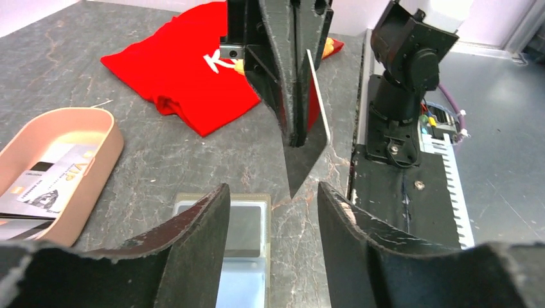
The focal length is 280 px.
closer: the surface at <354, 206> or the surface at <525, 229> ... The surface at <354, 206>.
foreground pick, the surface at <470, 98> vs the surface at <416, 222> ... The surface at <416, 222>.
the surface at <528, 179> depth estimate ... 343 mm.
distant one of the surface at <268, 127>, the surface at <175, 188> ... The surface at <268, 127>.
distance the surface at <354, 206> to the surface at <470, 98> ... 469 mm.
